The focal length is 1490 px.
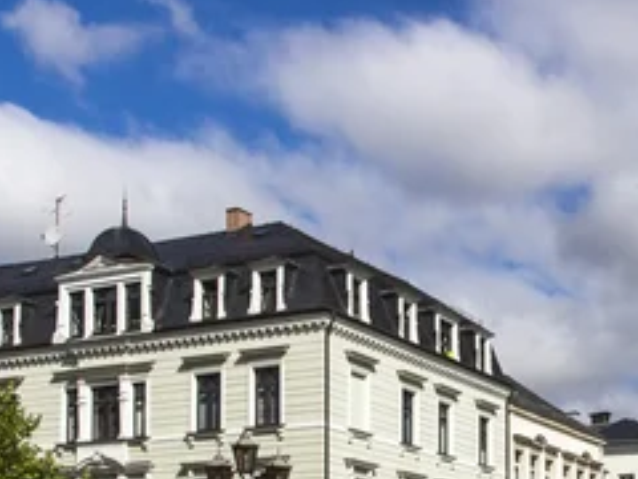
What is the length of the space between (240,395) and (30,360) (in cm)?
910

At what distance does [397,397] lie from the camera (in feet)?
164

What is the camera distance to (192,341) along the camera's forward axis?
1929 inches

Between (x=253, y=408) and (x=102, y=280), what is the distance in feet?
25.4

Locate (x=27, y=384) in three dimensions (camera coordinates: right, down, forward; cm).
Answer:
(-1011, 508, 5285)

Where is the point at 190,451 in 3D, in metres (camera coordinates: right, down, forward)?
(-4.17, 6.85, 48.48)

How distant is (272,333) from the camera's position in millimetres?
47404

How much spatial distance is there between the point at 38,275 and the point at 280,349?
13699 mm

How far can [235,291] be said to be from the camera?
49.2m

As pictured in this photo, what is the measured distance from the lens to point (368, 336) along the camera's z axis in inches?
1894

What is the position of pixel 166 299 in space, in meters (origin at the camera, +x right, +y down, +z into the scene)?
(-5.12, 2.04, 50.88)

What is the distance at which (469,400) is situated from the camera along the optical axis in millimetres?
55274

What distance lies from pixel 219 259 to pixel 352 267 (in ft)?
17.3

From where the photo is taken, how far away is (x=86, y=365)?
51.5m

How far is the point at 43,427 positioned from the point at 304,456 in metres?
10.9

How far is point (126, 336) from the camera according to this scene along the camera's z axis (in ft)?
166

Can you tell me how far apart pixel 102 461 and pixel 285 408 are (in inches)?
289
